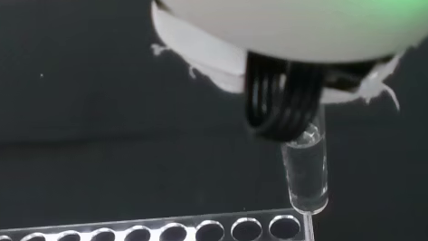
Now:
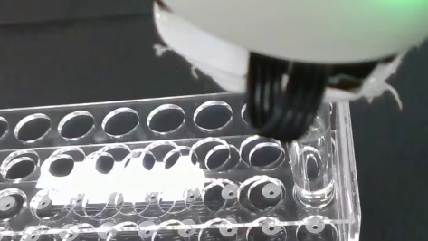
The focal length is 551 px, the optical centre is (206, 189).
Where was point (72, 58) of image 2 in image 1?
[88, 173]
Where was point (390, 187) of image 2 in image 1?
out of view
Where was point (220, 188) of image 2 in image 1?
out of view
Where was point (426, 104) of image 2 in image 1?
[377, 215]
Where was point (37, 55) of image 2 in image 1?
[57, 170]
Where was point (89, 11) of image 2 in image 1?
[100, 132]
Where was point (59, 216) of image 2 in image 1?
out of view
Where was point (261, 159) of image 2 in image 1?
out of view
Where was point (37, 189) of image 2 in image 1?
out of view
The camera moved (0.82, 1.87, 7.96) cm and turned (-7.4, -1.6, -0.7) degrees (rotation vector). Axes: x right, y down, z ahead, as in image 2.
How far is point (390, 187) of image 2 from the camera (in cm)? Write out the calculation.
Match in image 1: out of view, so can't triangulate
Depth by eye ≈ 31.0 cm
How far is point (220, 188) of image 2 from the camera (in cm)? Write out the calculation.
Match in image 1: out of view, so can't triangulate
Depth by eye ≈ 29.0 cm
